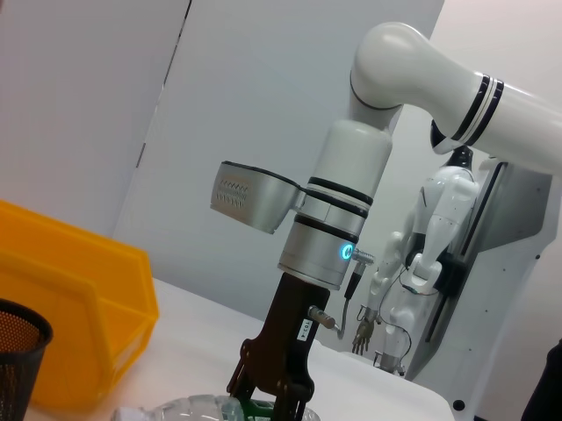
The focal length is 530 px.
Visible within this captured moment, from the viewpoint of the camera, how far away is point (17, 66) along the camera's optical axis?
21.16 inches

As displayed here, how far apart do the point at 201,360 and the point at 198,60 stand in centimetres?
49.6

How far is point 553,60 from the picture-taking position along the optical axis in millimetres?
2709

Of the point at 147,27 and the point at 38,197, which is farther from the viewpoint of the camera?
the point at 147,27

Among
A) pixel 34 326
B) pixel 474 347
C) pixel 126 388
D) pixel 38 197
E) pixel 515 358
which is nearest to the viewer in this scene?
pixel 34 326

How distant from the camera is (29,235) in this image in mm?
555

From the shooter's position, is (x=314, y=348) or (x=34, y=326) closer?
(x=34, y=326)

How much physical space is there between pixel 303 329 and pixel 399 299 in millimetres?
1625

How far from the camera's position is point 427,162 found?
2598mm

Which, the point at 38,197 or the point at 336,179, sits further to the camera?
the point at 38,197

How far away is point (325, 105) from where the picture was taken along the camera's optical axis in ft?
3.005

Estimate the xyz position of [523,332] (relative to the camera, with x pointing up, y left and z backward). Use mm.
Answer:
(-576, -1188, -2584)

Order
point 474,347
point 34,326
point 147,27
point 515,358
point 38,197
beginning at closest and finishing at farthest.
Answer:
point 34,326 → point 38,197 → point 147,27 → point 474,347 → point 515,358

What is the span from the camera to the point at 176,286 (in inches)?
37.53

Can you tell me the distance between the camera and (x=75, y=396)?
0.441 m

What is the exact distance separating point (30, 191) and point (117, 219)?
28.7 cm

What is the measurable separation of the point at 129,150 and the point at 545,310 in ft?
7.716

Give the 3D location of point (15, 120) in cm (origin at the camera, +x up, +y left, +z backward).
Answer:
(9.7, 27.3, -56.7)

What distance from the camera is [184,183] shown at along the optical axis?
0.925m

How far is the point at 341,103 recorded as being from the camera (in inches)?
36.11

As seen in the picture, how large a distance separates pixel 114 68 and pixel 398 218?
2101mm

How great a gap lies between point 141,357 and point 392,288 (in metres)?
1.636

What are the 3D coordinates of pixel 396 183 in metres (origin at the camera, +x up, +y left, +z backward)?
(0.145, -0.604, -2.671)
